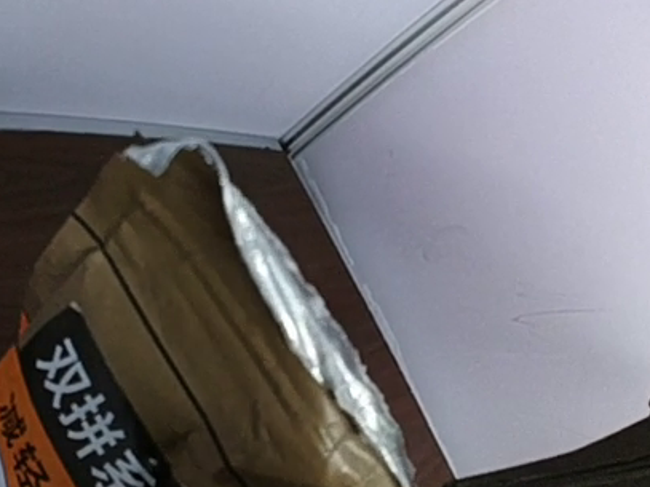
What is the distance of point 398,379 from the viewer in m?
0.663

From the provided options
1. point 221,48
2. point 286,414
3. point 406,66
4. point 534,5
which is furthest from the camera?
point 406,66

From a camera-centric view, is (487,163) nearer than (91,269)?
No

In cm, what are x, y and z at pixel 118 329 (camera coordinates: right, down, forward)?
(-3.8, 1.6, 9.3)

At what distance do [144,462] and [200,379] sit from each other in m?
0.021

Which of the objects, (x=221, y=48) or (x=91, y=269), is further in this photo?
(x=221, y=48)

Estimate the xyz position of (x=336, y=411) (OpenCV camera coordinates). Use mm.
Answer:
(2, 28, 87)

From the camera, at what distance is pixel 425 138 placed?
711mm

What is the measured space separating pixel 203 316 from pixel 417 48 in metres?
0.682

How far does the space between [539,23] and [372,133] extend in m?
0.278

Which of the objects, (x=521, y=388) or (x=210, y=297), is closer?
(x=210, y=297)

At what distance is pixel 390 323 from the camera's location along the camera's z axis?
74.9 cm

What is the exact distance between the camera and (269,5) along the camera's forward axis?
52.0 cm

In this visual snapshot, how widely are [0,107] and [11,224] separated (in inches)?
5.29

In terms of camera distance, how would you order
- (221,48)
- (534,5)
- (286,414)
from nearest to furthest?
(286,414)
(221,48)
(534,5)

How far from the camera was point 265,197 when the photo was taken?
66.8cm

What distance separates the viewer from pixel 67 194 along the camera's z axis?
44.1cm

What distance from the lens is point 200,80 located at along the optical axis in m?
0.572

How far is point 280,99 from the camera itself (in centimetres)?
69.7

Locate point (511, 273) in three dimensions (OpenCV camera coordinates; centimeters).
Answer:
(23.8, 3.6, 65.8)

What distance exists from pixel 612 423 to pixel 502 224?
293 millimetres

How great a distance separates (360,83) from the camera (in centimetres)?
73.5

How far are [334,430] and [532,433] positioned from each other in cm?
65.9
